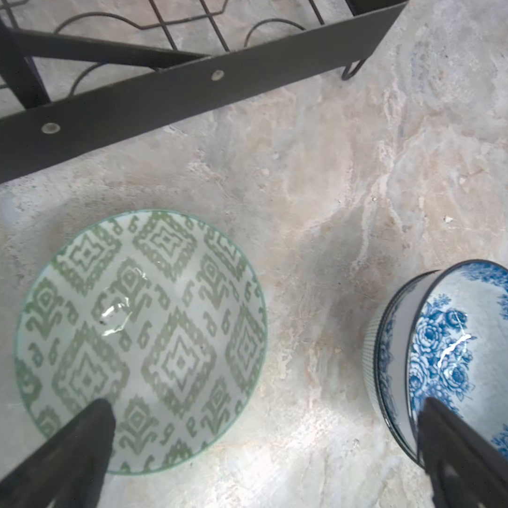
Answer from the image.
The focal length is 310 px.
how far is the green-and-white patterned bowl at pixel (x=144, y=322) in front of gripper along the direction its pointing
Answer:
90 mm.
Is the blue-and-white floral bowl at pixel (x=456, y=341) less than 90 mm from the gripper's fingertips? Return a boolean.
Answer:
False
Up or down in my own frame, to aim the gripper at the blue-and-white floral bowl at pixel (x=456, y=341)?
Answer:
Down.
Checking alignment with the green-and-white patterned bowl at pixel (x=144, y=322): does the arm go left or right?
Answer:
Left.
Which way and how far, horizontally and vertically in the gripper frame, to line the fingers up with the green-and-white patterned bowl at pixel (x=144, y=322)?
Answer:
77 mm to the left, then 48 mm down.
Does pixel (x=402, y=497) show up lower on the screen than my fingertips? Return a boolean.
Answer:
True.
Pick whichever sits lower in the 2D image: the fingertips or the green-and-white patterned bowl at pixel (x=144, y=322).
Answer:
The fingertips.
